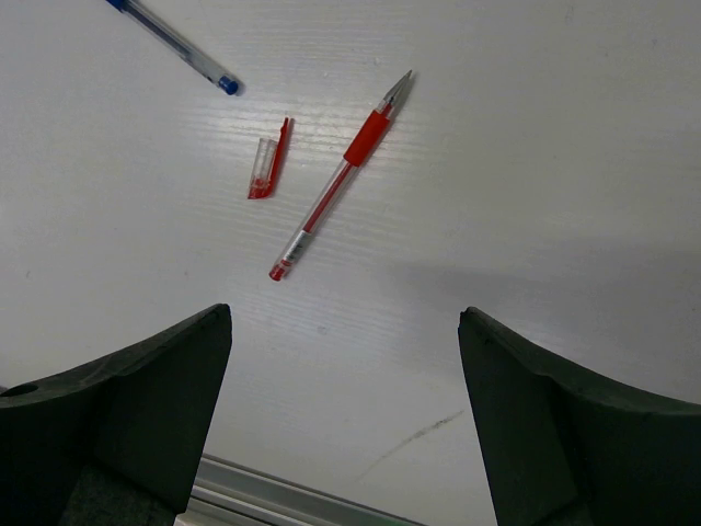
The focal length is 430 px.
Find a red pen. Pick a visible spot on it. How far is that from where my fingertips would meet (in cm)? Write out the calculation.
Where the fingertips would meet: at (343, 315), depth ≈ 14.9 cm
Red pen: at (368, 137), depth ≈ 22.0 cm
Ahead = object depth − fingertip depth = 22.0 − 14.9 = 7.1 cm
Right of the fingertips ≈ 1.0 cm
Down from the fingertips ≈ -8.2 cm
Total distance = √(ahead² + right² + down²) = √(7.1² + 1.0² + (-8.2)²) = 10.9 cm
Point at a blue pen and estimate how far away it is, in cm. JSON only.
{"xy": [210, 70], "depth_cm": 24.1}
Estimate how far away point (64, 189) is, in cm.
29.5
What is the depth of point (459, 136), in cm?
21.4
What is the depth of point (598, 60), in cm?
19.0
